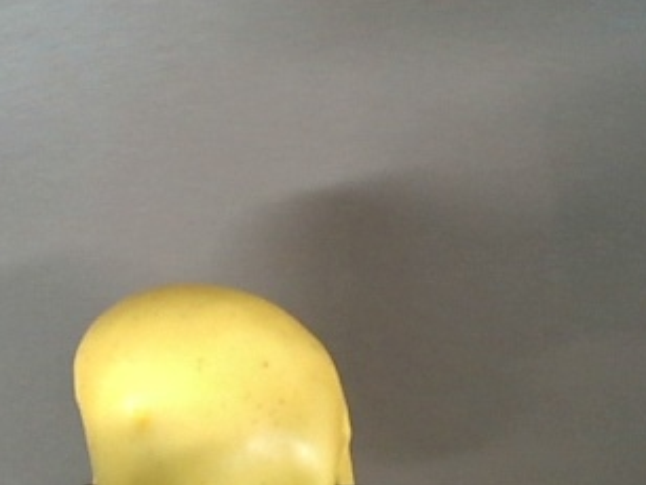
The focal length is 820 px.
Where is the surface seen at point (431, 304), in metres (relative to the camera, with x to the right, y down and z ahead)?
(0.032, 0.019, 0.245)

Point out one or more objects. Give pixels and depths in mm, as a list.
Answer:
- potato (210, 481): 138 mm

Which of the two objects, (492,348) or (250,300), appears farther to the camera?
(492,348)

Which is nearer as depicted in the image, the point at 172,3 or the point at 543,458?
the point at 172,3

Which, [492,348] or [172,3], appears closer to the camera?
[172,3]

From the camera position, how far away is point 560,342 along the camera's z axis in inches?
9.78

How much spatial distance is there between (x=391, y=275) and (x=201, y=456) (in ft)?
0.379

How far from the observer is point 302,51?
0.737ft

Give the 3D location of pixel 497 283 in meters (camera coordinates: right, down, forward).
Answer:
(0.051, 0.012, 0.243)

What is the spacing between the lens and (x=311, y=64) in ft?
0.741

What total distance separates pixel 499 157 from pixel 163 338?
12.5cm

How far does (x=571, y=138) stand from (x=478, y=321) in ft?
0.194

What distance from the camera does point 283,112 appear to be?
22.9cm

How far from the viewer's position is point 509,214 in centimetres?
23.8

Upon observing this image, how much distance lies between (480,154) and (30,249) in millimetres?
133

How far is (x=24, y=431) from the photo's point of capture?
254 mm

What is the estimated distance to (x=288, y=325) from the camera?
157 millimetres

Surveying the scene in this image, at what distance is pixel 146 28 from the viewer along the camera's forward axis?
0.729 feet
